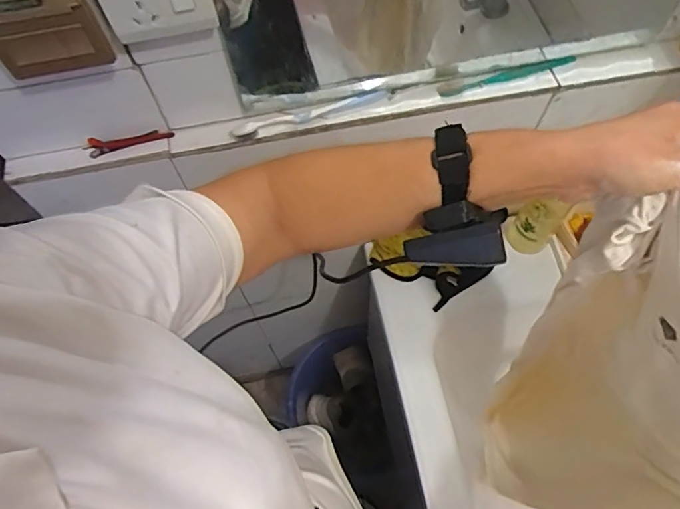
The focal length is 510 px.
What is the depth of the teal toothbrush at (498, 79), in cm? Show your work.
Edge pixels: (438, 92), (576, 58)
Real size across the view ≈ 17.0 cm
Size in the image = sqrt((576 - 438)^2 + (92 - 58)^2) = 142 px
Distance from the camera = focal length * real size / size in the image = 510 * 17.0 / 142 = 61.1 cm
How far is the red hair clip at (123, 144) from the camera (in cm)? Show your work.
Edge pixels: (83, 148), (172, 137)
Real size across the view ≈ 10.2 cm
Size in the image = sqrt((172 - 83)^2 + (148 - 137)^2) = 90 px
Distance from the camera = focal length * real size / size in the image = 510 * 10.2 / 90 = 57.8 cm
